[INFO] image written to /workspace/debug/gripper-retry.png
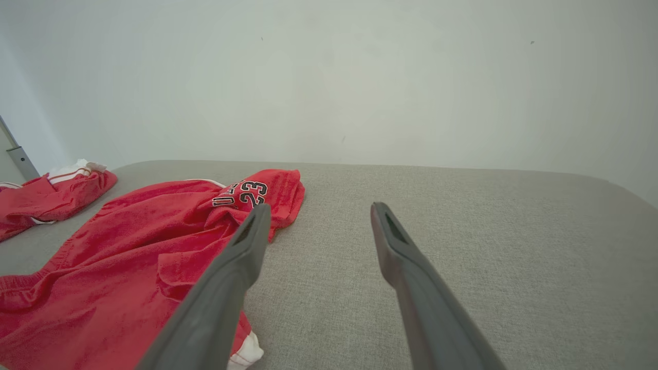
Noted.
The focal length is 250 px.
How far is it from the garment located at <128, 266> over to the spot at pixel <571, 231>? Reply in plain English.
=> Around 47.8 centimeters.
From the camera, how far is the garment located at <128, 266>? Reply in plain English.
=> Close to 24.9 centimeters.
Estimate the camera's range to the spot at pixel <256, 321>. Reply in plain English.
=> Roughly 21.2 centimeters from the viewpoint.
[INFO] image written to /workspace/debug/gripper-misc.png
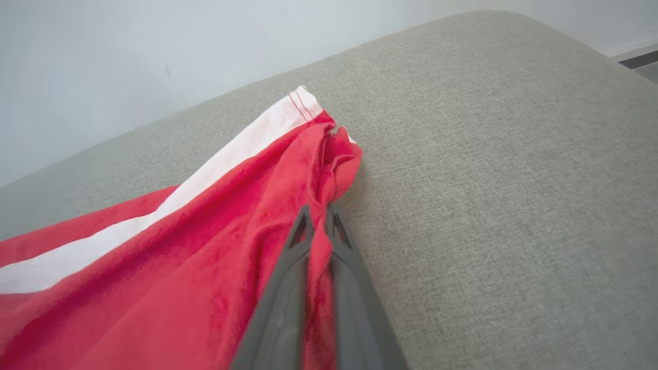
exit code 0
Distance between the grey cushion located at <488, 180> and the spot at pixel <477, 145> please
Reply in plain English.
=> It's about 3.2 centimeters.
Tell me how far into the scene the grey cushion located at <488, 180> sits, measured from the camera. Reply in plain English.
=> It's 15.5 centimeters away.
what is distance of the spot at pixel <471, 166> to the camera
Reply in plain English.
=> I'd estimate 16.4 centimeters.
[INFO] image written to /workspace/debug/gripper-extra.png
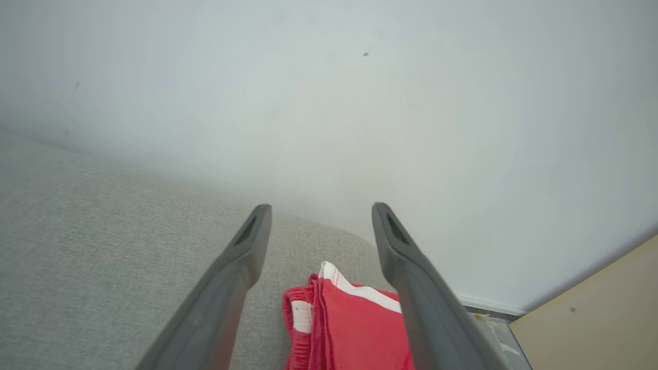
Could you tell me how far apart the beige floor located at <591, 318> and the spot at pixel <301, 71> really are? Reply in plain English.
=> ~88.0 centimeters
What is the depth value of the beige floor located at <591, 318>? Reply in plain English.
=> I'd estimate 59.6 centimeters.
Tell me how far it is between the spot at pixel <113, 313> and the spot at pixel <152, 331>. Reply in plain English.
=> I get 3.1 centimeters.
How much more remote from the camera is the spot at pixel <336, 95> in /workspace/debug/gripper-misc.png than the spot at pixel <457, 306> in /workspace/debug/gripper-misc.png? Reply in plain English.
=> That's about 13.5 centimeters.
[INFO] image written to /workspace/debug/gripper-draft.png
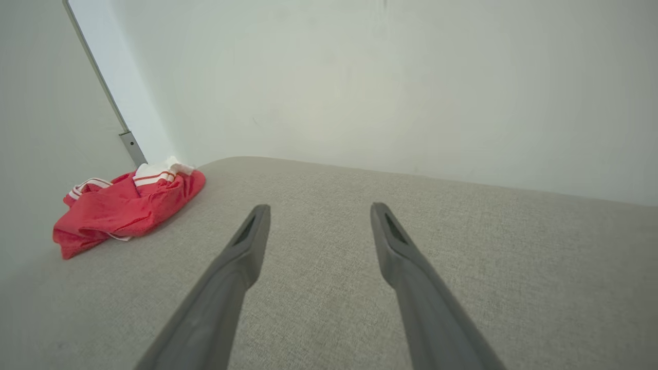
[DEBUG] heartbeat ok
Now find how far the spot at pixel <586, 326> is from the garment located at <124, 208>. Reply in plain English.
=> Somewhere around 48.3 centimeters.
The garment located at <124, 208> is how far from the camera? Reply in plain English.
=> I'd say 33.5 centimeters.
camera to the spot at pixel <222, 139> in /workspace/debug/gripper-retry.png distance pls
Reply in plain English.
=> 74.1 centimeters.
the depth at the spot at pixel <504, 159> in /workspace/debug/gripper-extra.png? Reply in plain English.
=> Roughly 43.4 centimeters.
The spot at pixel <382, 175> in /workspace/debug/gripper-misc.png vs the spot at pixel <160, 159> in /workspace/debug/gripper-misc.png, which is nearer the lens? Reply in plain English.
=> The spot at pixel <382, 175> in /workspace/debug/gripper-misc.png, by the look of it.
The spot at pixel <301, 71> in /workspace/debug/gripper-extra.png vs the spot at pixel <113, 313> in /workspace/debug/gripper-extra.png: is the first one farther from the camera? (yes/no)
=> Yes
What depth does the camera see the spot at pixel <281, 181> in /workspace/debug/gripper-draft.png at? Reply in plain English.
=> 38.6 centimeters or so.
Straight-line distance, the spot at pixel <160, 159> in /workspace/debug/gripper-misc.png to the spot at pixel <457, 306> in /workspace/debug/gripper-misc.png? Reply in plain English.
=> They're about 28.4 centimeters apart.
